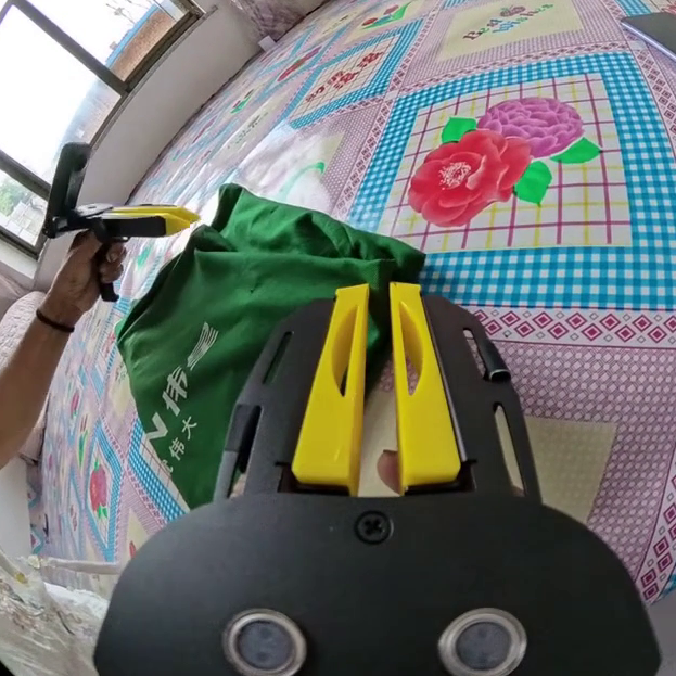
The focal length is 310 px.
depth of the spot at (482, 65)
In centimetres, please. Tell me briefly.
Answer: Around 26.7 cm.
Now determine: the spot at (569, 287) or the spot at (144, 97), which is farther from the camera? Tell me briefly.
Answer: The spot at (144, 97).
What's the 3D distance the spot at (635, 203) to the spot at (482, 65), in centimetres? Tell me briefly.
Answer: Approximately 29.2 cm.
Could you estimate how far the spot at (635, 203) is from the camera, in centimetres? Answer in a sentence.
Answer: It's 14.1 cm away.
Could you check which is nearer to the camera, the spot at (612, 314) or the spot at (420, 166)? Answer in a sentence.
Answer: The spot at (612, 314) sits closer.
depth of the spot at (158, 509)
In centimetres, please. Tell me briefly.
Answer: Approximately 40.1 cm.
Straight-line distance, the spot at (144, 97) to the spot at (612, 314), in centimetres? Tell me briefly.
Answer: Roughly 275.2 cm.
